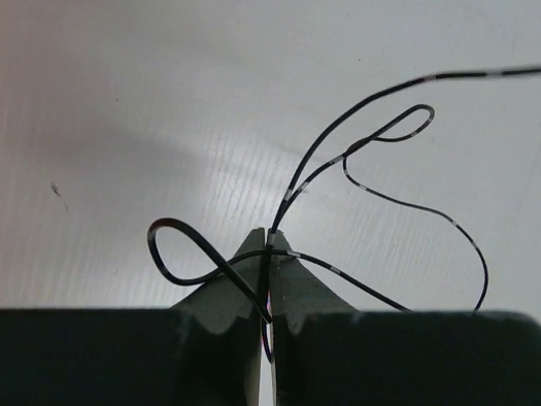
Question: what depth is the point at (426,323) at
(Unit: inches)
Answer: 1.3 inches.

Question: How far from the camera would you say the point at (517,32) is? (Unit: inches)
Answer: 10.4 inches.

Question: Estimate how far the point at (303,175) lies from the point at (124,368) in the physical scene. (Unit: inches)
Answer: 8.4 inches.

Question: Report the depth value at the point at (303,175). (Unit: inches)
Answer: 9.5 inches.

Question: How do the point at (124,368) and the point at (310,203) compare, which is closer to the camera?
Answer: The point at (124,368).

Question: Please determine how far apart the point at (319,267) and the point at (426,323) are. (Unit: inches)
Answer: 8.9 inches.

